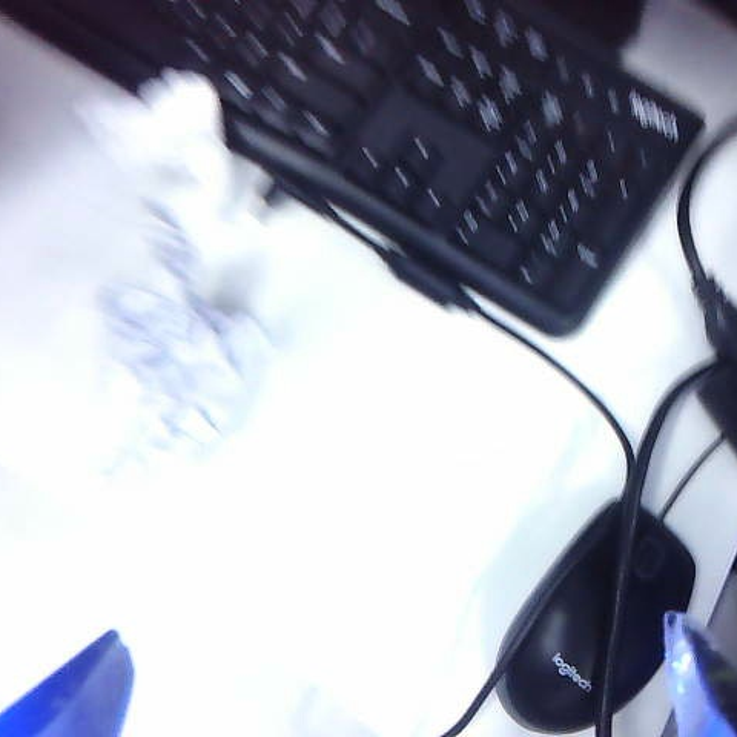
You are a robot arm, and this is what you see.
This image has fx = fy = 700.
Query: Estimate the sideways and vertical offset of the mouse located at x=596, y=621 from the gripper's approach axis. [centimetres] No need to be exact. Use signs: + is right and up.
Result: [6, -17]
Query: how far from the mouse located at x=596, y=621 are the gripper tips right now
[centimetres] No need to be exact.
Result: 22
